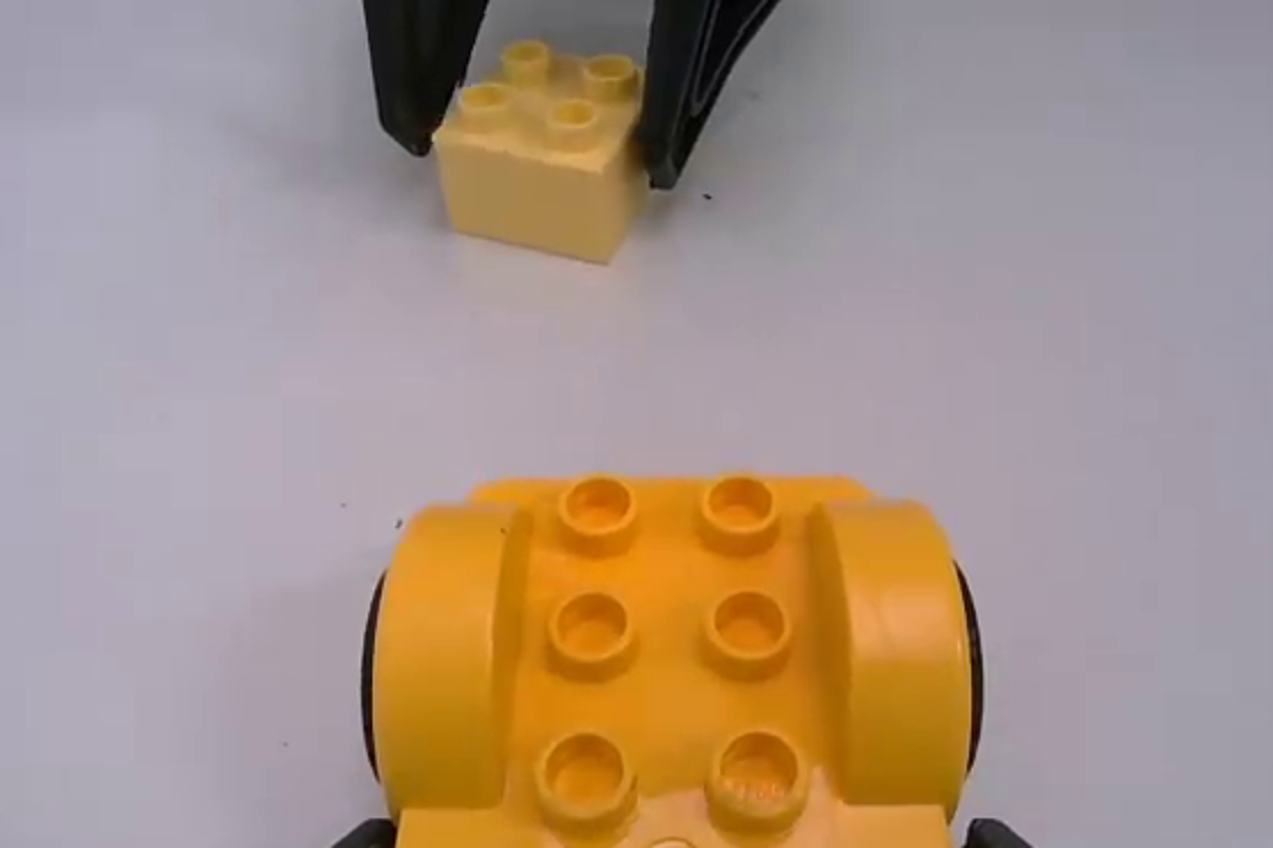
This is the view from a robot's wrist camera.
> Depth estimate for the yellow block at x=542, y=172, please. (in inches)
6.0 inches.
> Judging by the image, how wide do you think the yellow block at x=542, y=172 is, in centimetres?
3.5 centimetres.
